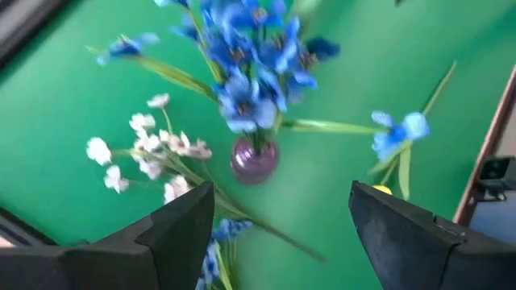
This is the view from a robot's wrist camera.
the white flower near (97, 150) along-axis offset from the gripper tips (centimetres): 23.9
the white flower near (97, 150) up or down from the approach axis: down
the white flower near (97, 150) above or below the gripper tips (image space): above
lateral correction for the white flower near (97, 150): left
